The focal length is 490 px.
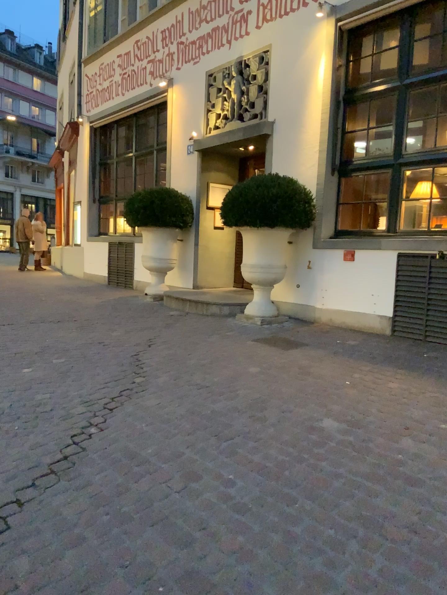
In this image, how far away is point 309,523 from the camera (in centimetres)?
199

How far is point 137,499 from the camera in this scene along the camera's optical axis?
7.21 ft

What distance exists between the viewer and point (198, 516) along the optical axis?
206cm

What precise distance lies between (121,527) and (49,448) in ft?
2.87

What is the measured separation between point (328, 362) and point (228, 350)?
93 cm

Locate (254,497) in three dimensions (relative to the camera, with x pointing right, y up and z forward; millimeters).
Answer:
(137, -909, 2174)

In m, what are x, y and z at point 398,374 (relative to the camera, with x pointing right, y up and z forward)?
(1.34, -0.64, 3.77)

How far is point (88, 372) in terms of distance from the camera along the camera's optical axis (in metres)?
3.98

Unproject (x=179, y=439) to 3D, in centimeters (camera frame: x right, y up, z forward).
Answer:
(-24, -83, 277)

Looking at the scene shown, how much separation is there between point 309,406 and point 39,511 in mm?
1715

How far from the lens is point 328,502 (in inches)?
83.5

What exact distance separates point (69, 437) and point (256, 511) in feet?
4.16

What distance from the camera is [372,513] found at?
203 centimetres

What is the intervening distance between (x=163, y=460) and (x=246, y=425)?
1.96 ft

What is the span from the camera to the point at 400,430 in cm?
279

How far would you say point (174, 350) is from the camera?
14.9 ft

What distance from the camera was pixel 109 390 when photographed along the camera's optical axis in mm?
3568
